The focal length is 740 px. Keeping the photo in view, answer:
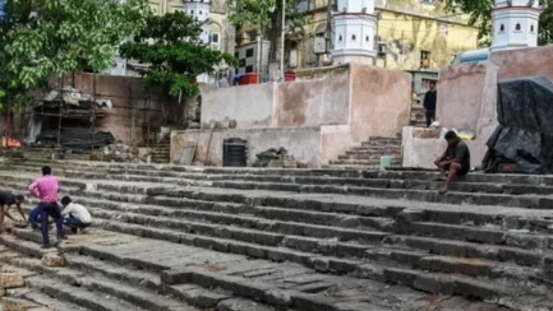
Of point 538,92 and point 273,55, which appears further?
point 273,55

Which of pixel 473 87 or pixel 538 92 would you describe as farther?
pixel 473 87

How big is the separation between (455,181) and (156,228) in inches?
182

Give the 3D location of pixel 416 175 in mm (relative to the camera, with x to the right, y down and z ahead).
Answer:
(2210, 317, 11676)

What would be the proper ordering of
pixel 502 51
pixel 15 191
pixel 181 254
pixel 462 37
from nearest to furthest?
1. pixel 181 254
2. pixel 502 51
3. pixel 15 191
4. pixel 462 37

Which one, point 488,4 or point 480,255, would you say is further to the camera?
point 488,4

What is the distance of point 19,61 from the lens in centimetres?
1902

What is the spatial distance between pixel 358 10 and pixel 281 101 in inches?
115

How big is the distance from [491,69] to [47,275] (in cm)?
926

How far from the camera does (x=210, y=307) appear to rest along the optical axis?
7.32m

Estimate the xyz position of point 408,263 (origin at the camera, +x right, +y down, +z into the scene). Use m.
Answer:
(1.36, 1.12, 7.63)

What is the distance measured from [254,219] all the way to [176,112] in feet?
48.7

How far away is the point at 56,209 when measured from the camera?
11.2 m

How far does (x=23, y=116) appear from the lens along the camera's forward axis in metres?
23.0

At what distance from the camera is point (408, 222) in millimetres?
8546

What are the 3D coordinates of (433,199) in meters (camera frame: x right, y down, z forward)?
(2.22, 0.63, 10.46)

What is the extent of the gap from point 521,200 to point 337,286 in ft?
11.5

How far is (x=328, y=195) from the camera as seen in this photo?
11.5m

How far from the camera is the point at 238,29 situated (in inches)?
1312

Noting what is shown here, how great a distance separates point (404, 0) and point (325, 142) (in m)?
15.9

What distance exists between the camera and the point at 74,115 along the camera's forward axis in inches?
907

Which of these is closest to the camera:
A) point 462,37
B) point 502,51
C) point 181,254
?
point 181,254

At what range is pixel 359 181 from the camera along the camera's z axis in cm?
1227
